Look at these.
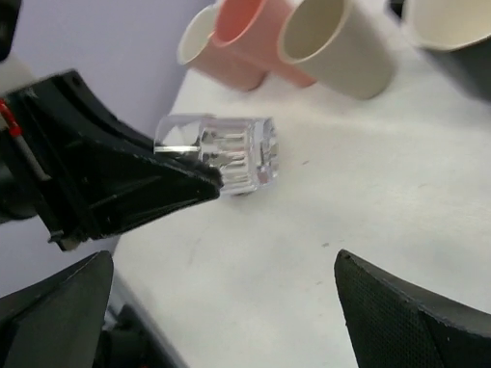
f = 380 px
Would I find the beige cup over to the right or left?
right
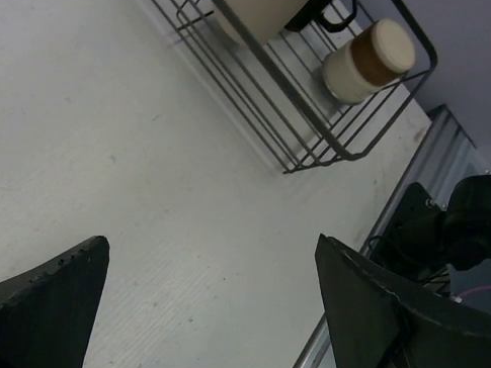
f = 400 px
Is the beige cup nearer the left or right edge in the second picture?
right
